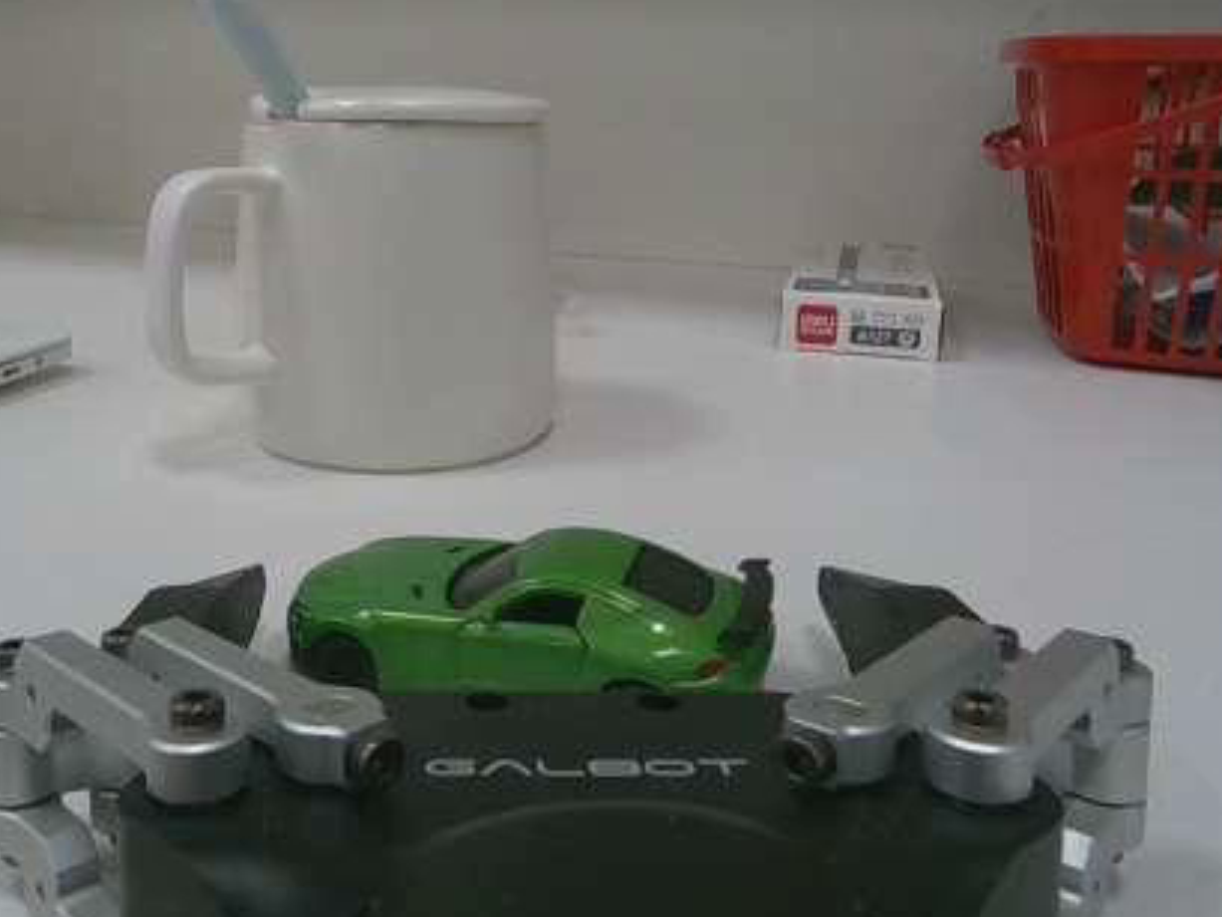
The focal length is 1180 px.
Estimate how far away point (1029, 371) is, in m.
0.413
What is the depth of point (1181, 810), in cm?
16.6
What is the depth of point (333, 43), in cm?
69.2
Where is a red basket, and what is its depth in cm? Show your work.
Location: (1190, 162)
Opposite edges: (1152, 364), (1187, 37)
Size in pixels = sqrt((1187 - 1152)^2 + (364 - 37)^2) = 329 px
Real size: about 11.4 cm
Depth = focal length * real size / size in pixels = 1180 * 11.4 / 329 = 40.9 cm
